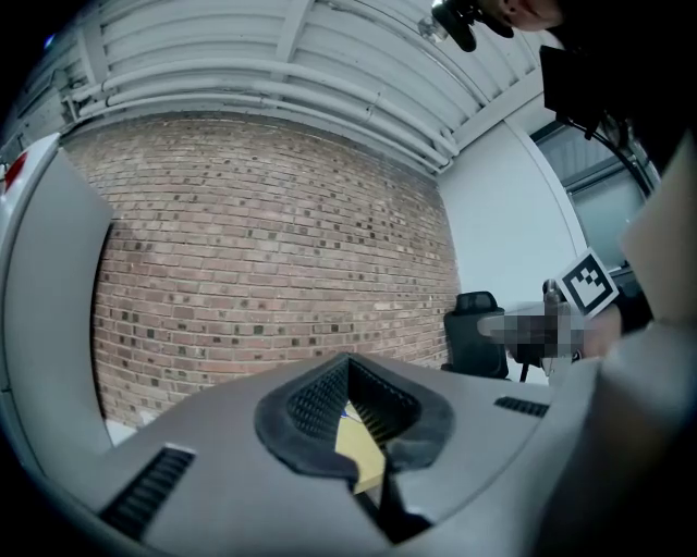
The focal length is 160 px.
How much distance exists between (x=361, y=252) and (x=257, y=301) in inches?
25.57

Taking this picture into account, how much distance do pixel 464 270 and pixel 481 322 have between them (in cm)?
160.5

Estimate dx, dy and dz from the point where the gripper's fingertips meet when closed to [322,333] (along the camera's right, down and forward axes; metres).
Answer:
(-0.130, 0.246, 0.702)

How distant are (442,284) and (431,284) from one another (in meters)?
0.16

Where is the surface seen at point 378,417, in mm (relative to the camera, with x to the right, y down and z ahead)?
(18, 78, 73)

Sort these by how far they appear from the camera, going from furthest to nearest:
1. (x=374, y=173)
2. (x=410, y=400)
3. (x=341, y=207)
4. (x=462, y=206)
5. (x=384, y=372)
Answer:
(x=462, y=206), (x=374, y=173), (x=341, y=207), (x=384, y=372), (x=410, y=400)

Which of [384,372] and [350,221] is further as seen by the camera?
[350,221]

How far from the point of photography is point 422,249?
1290 mm

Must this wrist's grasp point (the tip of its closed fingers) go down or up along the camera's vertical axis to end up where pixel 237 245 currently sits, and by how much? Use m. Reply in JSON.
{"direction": "up", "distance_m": 0.203}

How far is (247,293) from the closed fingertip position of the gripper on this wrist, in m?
0.76

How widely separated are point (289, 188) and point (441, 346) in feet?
5.26

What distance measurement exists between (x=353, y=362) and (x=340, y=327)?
79.3 cm

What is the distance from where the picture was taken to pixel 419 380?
0.226ft

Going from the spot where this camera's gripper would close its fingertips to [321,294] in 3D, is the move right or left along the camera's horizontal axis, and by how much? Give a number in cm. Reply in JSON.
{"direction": "left", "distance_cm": 13.9}

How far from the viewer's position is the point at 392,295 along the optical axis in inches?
41.48

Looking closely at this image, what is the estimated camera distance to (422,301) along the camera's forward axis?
45.78 inches

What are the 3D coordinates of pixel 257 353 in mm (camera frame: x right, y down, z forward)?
(-410, 359, 661)

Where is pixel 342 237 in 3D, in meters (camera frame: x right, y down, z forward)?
(-0.025, -0.231, 0.982)

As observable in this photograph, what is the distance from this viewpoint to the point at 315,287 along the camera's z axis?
84.7 cm

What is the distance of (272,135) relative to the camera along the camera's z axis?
927mm

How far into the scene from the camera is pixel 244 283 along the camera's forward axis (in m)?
0.70

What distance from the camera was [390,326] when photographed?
39.18 inches

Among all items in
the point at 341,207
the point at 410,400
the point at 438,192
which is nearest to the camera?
the point at 410,400

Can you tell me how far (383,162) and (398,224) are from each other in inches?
27.42

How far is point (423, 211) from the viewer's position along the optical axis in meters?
1.43

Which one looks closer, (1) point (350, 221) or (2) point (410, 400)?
(2) point (410, 400)
